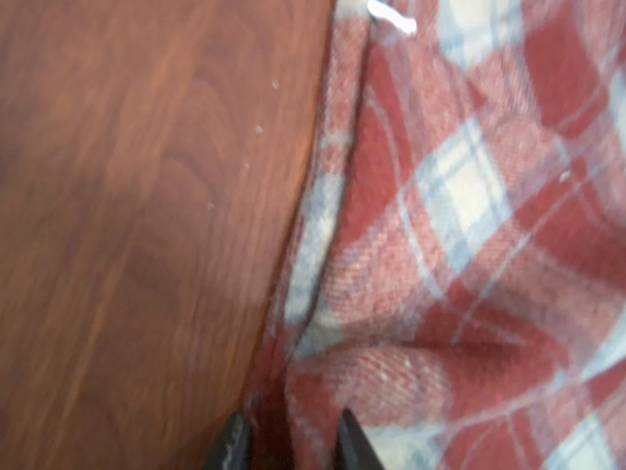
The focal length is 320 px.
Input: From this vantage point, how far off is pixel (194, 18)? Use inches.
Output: 3.9
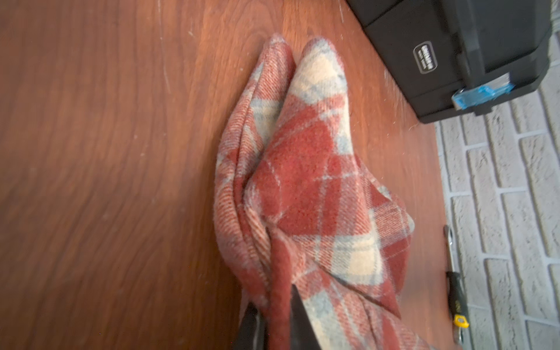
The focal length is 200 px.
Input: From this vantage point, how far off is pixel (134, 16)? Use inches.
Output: 4.0
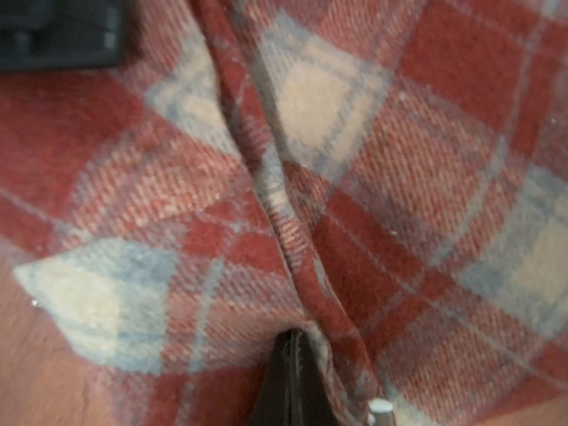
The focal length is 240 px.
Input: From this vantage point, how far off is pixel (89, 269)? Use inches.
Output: 2.8
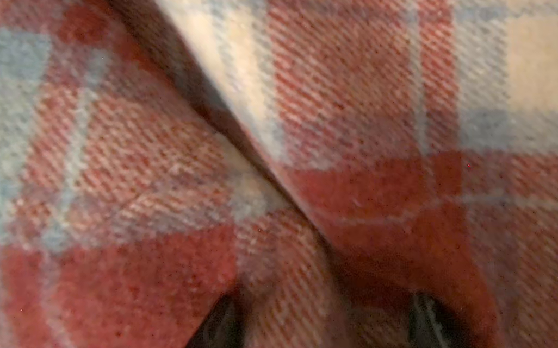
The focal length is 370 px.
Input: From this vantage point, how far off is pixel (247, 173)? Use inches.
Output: 4.0
